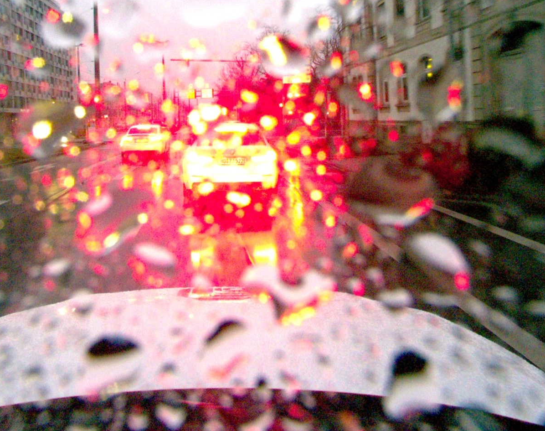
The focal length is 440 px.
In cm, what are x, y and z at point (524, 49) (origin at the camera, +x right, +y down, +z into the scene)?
(791, -527, 1457)

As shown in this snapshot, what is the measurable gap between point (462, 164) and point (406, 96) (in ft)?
49.0

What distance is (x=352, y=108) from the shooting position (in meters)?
28.2

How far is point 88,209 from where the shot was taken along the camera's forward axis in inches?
304

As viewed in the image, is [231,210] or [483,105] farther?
[483,105]

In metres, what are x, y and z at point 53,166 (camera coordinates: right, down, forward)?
(-7.62, -1.59, 14.48)

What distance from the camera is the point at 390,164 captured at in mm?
12038

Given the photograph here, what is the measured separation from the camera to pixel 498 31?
15140 millimetres

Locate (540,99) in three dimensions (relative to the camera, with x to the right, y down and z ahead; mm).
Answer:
(8042, -3595, 14388)

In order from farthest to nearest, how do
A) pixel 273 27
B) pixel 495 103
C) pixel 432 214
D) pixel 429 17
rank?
pixel 273 27 → pixel 429 17 → pixel 495 103 → pixel 432 214

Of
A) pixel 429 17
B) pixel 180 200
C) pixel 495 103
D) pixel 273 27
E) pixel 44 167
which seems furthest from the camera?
pixel 273 27

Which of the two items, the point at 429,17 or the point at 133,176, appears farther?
the point at 429,17

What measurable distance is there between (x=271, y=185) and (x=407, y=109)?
16.6m

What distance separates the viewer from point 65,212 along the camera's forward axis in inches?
285

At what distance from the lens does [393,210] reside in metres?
7.72

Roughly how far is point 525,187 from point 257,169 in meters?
4.95

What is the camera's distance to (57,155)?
19.0 meters

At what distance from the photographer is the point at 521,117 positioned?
15.4 meters

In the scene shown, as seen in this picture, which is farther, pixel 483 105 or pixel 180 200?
pixel 483 105

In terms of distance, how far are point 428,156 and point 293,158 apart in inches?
145

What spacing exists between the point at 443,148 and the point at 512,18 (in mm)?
6650

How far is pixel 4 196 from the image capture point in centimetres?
851

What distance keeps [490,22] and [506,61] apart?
1.43m
